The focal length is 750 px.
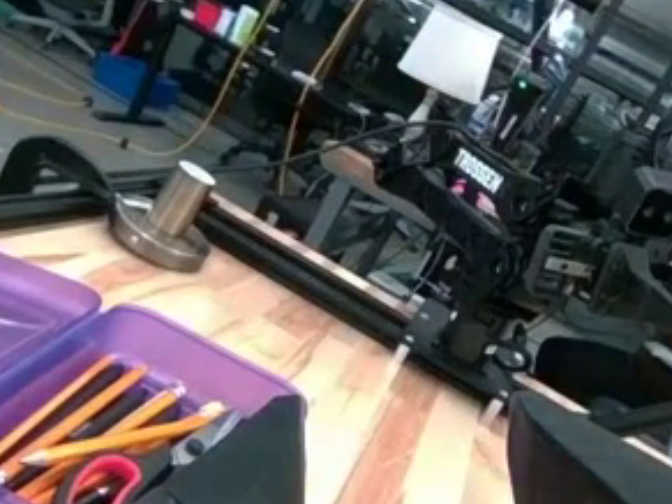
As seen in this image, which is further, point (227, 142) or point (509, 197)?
point (227, 142)

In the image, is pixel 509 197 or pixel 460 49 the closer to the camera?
pixel 509 197

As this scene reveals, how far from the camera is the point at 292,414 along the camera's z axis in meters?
0.097

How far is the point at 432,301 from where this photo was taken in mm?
800

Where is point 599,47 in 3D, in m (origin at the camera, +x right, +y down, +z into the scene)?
(1.206, -0.931, 3.460)

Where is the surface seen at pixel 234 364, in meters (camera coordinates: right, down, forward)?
(-0.065, 0.072, 0.476)

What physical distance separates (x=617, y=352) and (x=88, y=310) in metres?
1.867

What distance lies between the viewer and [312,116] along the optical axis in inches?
153.26

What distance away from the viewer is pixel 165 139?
13.535ft

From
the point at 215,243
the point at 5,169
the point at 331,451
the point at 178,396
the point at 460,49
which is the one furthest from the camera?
the point at 460,49

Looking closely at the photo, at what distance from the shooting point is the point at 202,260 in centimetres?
69.4

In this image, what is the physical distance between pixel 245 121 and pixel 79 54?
1177 mm

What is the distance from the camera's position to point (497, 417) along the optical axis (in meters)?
0.728

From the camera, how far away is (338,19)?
390.6 cm

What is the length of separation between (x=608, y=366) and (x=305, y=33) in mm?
2554

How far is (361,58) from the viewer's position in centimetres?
388.4

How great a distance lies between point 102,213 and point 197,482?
663 millimetres

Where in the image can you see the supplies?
(100, 431)
